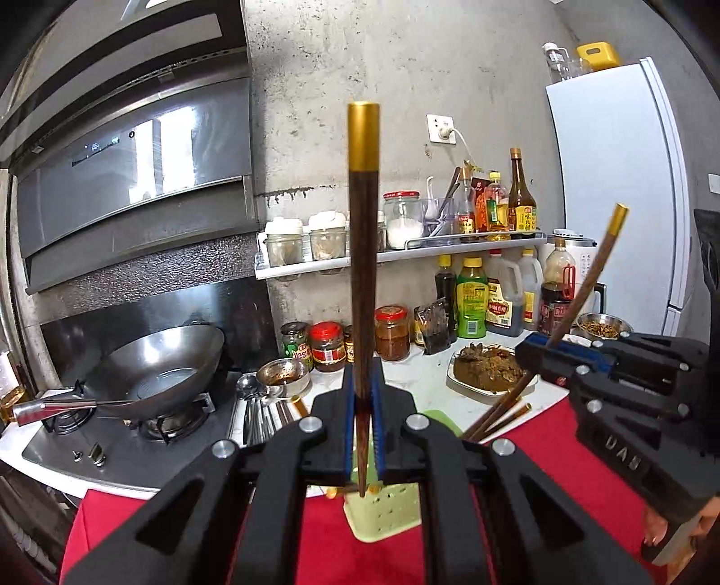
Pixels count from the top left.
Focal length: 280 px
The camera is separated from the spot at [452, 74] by 0.612 meters.
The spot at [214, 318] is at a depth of 0.654 meters.
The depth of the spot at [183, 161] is 0.483 meters.
